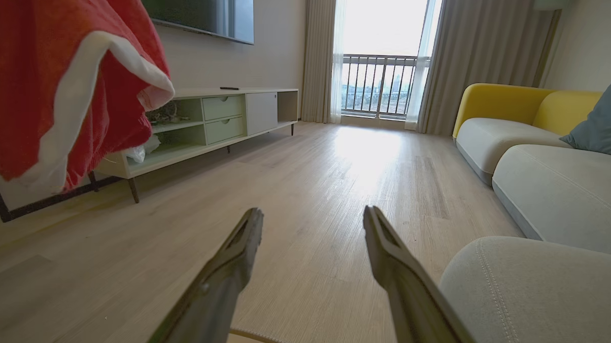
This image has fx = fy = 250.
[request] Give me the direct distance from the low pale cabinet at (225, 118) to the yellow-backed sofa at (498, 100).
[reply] 2.35 m
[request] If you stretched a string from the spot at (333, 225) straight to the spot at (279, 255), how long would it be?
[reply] 0.30 m
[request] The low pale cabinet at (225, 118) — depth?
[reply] 1.69 m
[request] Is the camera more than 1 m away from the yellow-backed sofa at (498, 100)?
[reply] yes
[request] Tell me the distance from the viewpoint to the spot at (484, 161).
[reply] 1.55 m
